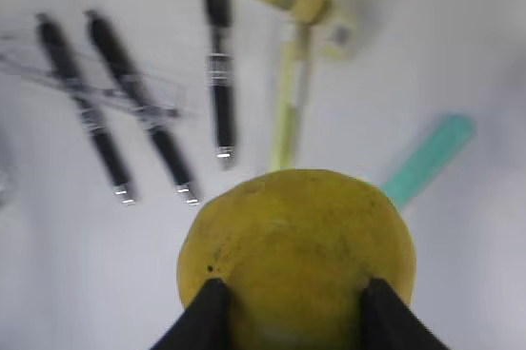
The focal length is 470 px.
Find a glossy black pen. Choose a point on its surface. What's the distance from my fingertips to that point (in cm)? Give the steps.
Where the fingertips would meet: pixel (292, 291), depth ≈ 12.1 cm
Glossy black pen: pixel (50, 36), depth ≈ 32.8 cm
Ahead = object depth − fingertip depth = 32.8 − 12.1 = 20.7 cm
Right of the fingertips ≈ -17.0 cm
Down from the fingertips ≈ -13.5 cm
Total distance = √(ahead² + right² + down²) = √(20.7² + (-17.0)² + (-13.5)²) = 30.0 cm
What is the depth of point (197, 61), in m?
0.303
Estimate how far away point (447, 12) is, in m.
0.248
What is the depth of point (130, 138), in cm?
33.2
